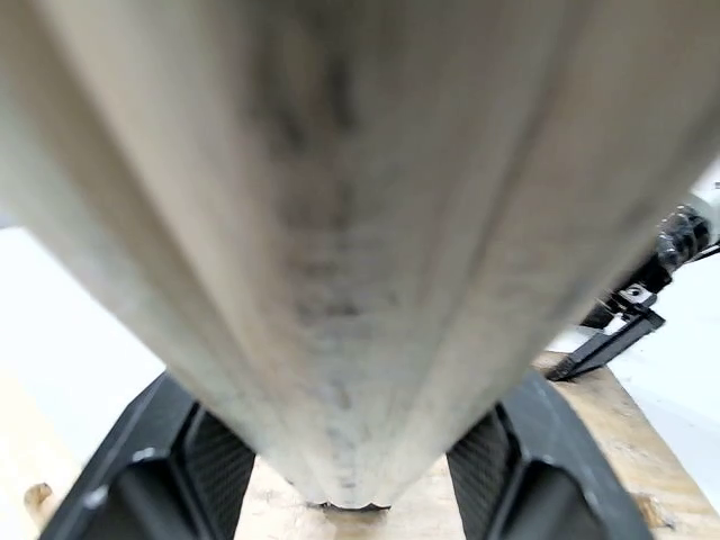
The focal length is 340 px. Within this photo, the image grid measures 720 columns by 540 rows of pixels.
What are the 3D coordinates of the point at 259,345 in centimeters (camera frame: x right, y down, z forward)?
(-1.4, 0.8, 4.8)

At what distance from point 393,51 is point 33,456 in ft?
0.74

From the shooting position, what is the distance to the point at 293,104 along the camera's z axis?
0.03 metres

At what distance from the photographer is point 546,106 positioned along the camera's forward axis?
29 mm

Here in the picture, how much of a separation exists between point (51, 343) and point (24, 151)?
281 mm

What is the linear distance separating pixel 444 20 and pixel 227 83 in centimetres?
1.8

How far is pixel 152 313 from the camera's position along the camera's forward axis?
4.4 centimetres

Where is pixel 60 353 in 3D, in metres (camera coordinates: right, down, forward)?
(-0.205, 0.045, 0.232)

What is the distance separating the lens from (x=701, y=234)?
21.5cm

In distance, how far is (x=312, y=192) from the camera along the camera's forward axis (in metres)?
0.03

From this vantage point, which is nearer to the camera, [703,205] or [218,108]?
[218,108]

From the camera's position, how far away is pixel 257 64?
0.03 metres

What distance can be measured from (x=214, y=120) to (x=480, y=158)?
2.4cm

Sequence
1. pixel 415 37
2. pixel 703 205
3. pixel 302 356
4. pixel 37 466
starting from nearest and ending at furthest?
pixel 415 37, pixel 302 356, pixel 37 466, pixel 703 205

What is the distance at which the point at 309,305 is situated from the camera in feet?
0.13

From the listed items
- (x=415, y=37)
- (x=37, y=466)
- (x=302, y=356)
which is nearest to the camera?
(x=415, y=37)

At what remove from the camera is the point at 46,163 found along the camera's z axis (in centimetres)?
3.3

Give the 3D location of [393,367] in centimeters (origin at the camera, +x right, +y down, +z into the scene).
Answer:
(0.5, 1.1, 4.9)

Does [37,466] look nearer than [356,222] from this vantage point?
No

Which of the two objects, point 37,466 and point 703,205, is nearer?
point 37,466

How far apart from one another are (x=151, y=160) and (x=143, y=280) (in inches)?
0.60

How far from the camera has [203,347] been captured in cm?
4.9
